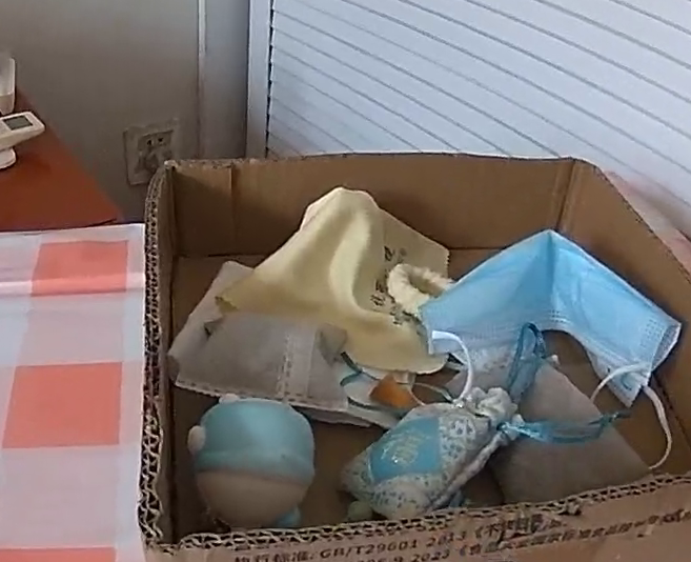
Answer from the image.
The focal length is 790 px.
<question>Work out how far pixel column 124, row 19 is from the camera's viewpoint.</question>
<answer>94.0 centimeters.</answer>
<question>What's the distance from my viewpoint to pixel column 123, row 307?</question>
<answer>41.6 centimeters.</answer>
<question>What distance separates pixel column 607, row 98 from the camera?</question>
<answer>60.5 centimeters.</answer>
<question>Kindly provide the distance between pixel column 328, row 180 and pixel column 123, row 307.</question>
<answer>13.3 centimeters.</answer>
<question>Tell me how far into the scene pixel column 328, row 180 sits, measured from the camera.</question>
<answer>43.3 centimeters.</answer>
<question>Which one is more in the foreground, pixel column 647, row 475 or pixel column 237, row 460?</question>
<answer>Pixel column 237, row 460.</answer>
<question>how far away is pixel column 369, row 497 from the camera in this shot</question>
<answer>29.2 centimeters.</answer>
